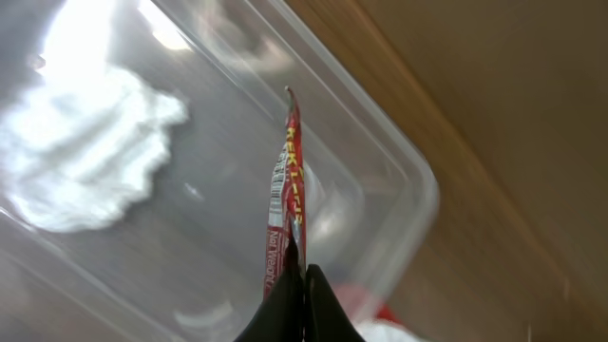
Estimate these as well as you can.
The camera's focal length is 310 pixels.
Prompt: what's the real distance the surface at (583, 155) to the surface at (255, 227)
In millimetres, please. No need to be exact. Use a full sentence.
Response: The surface at (255, 227) lies at a distance from the surface at (583, 155) of about 407 millimeters.

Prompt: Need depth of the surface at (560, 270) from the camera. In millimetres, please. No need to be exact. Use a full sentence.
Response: The picture puts the surface at (560, 270) at a depth of 365 millimeters.

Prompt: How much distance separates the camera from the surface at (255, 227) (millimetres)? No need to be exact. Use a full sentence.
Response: The depth of the surface at (255, 227) is 240 millimeters.

